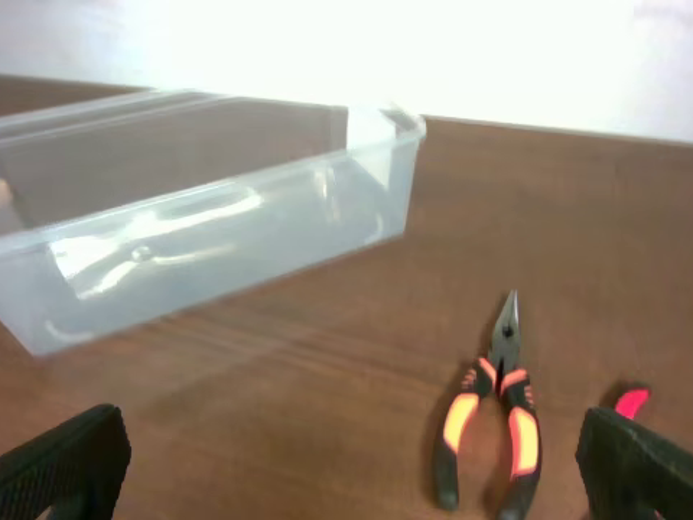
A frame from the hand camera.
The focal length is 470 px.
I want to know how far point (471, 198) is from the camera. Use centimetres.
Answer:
45.1 centimetres from the camera.
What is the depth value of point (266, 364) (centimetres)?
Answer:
About 30.5 centimetres.
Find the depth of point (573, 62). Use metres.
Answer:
The depth is 0.522 metres.
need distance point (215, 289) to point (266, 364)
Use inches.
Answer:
The distance is about 3.0 inches.
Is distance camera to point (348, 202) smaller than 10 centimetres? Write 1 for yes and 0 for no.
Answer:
0
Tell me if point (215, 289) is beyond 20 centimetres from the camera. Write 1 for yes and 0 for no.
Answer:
1
